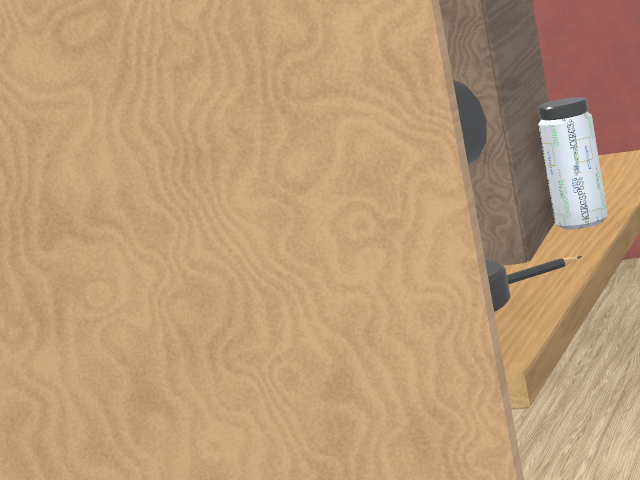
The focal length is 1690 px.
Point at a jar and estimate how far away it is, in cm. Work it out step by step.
Location: (572, 163)
Edges: (561, 99), (582, 227)
Size in pixels = sqrt((582 - 561)**2 + (227 - 99)**2) = 130 px
Real size ~ 14.6 cm
Depth = focal length * real size / size in pixels = 1690 * 14.6 / 130 = 189.8 cm
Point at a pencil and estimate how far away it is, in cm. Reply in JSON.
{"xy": [540, 269], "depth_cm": 172.5}
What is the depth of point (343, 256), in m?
1.306
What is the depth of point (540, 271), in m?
1.725
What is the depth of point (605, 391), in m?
3.681
